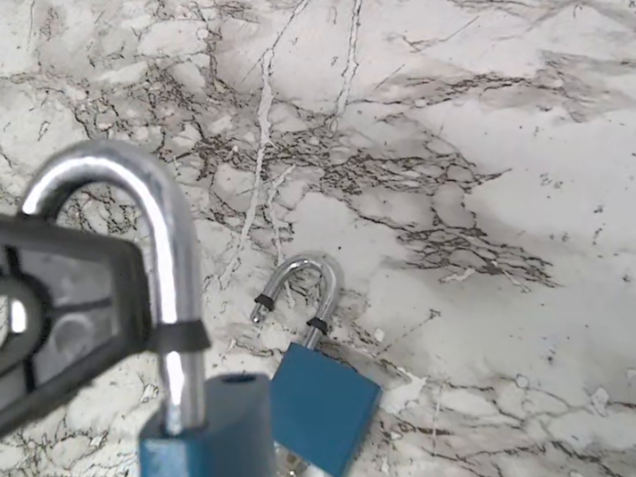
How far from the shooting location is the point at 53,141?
400mm

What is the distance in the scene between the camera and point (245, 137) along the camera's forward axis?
0.352 metres

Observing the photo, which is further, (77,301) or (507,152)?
(507,152)

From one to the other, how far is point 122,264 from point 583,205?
0.246 meters

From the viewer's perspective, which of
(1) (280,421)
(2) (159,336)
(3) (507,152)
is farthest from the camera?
(3) (507,152)

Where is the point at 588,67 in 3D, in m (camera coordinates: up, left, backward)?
(0.081, -0.132, -0.313)

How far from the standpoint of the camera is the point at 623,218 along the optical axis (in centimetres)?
27.4

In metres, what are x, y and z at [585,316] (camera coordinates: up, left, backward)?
(-0.028, -0.105, -0.260)

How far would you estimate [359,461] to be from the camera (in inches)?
10.05

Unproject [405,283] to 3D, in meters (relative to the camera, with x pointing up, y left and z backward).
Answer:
(-0.018, -0.037, -0.285)

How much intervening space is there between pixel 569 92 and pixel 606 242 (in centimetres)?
7.9

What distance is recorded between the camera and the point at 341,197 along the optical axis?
1.037ft

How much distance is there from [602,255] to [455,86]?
0.368 feet

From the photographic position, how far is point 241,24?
1.317 ft

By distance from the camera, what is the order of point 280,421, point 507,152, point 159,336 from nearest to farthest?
1. point 159,336
2. point 280,421
3. point 507,152

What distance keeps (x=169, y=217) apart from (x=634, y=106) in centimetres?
27.9

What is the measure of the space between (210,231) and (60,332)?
0.821 ft

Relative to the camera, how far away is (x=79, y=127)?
1.306 ft

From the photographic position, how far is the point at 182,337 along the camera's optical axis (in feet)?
0.258

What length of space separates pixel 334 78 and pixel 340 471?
208 mm

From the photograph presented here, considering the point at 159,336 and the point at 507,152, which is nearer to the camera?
the point at 159,336

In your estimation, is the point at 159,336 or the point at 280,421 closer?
the point at 159,336

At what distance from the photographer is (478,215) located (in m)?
0.292
